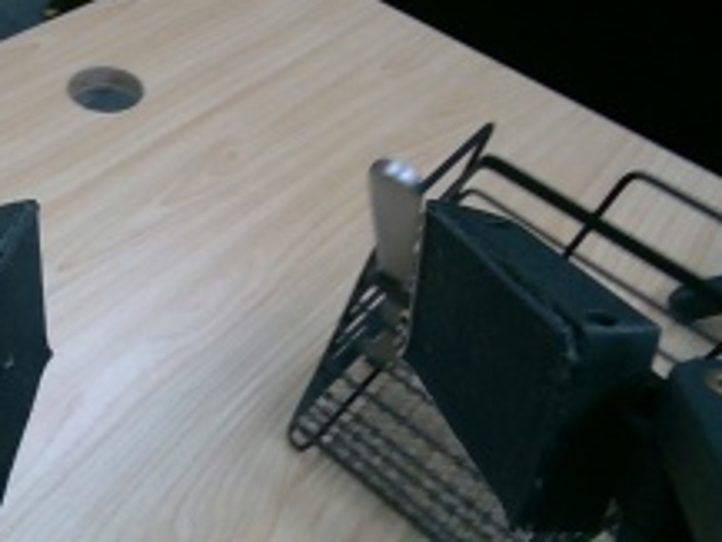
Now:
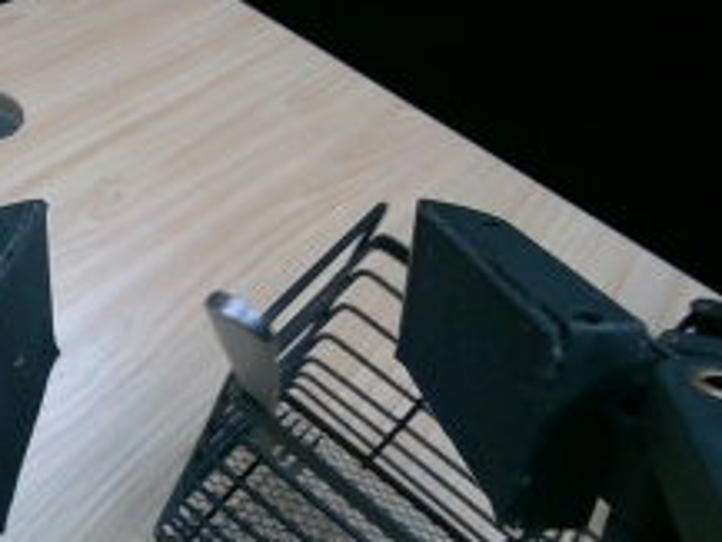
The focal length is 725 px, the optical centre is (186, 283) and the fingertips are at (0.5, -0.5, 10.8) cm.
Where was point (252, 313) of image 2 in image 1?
[408, 174]
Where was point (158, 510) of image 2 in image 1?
[288, 414]
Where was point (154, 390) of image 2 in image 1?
[278, 318]
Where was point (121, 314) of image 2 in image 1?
[244, 255]
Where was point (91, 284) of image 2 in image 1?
[215, 231]
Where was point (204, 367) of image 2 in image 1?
[323, 297]
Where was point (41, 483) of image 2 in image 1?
[186, 393]
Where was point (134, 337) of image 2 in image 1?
[257, 274]
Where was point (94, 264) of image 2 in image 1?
[217, 213]
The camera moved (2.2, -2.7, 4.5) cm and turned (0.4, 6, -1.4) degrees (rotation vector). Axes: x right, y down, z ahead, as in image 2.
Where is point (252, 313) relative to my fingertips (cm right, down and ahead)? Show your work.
In image 1: (408, 174)
Lens distortion: small
With the camera's turn undone = (408, 174) rotated by (-0.4, -6, 1.4) degrees = (330, 186)
Shift in y = 186 - 313 = -127 px
Pixels from centre = 186 - 283 = -97 px
Depth = (focal length * move down - pixels from centre * move ahead) / shift = (725 * (-2.7) - (-97) * 4.5) / (-127) = (-1957.5 - (-436.5)) / (-127) = -1521 / (-127) = 12.0 cm
Right of the camera = (x - centre x) * depth / focal length = (252 - 186) * 12.0 / 725 = 1.1 cm
Down from the camera = (y - centre y) * depth / focal length = (313 - 283) * 12.0 / 725 = 0.5 cm
From the fingertips = (right, down, depth) - fingertips = (1.1, 0.5, 12.0) - (0.5, -0.5, 10.8) = (0.6, 1.0, 1.2) cm
Between the fingers? maybe
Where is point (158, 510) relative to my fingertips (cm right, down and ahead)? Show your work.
In image 1: (288, 414)
Lens distortion: small
With the camera's turn undone = (288, 414) rotated by (-0.4, -6, 1.4) degrees = (208, 420)
Shift in y = 420 - 510 = -90 px
Pixels from centre = 420 - 283 = 137 px
Depth = (focal length * move down - pixels from centre * move ahead) / shift = (725 * (-2.7) - 137 * 4.5) / (-90) = (-1957.5 - 616.5) / (-90) = -2574 / (-90) = 28.6 cm
Right of the camera = (x - centre x) * depth / focal length = (158 - 186) * 28.6 / 725 = -1.1 cm
Down from the camera = (y - centre y) * depth / focal length = (510 - 283) * 28.6 / 725 = 9.0 cm
From the fingertips = (right, down, depth) - fingertips = (-1.1, 9.0, 28.6) - (0.5, -0.5, 10.8) = (-1.6, 9.5, 17.8) cm
Between the fingers? no
